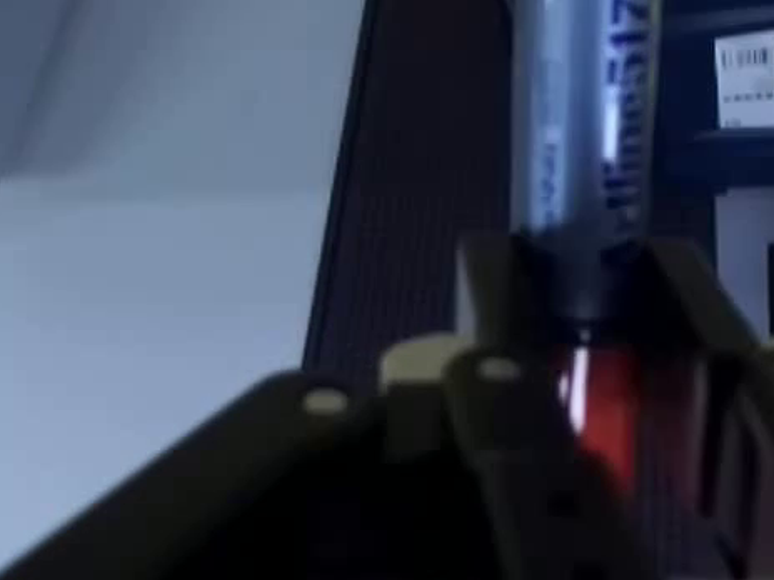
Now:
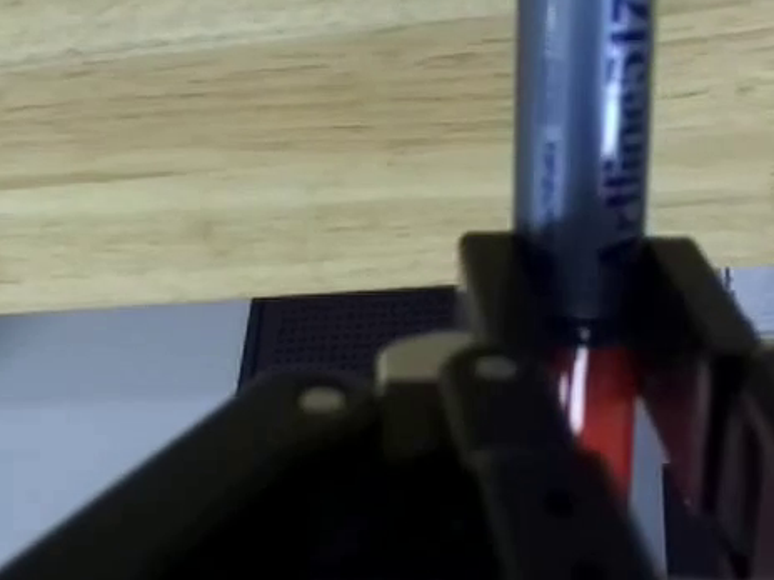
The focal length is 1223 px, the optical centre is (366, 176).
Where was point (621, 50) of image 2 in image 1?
moved
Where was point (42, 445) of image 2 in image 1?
[140, 235]
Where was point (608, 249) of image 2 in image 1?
on the gripper
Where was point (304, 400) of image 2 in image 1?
on the gripper
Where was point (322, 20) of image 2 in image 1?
out of view
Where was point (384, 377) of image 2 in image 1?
on the gripper
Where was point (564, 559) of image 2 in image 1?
on the gripper
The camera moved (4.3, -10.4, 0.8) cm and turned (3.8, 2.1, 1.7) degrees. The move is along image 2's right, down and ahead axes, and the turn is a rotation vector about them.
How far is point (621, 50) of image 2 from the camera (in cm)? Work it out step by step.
Same point in image 1: it moved, so can't triangulate
Depth: about 14.9 cm
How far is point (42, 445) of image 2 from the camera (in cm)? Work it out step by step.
Same point in image 1: (140, 235)
Lens distortion: small
Without the rotation = (140, 235) rotated by (-3.8, -2.1, -1.7) degrees = (95, 325)
Parallax in y = 325 - 445 = -120 px
Pixels from centre = 325 - 176 = 149 px
Depth = (focal length * move down - pixels from centre * move ahead) / parallax = (1223 * (-10.4) - 149 * 0.8) / (-120) = (-12719.2 - 119.2) / (-120) = -12838.4 / (-120) = 107.0 cm
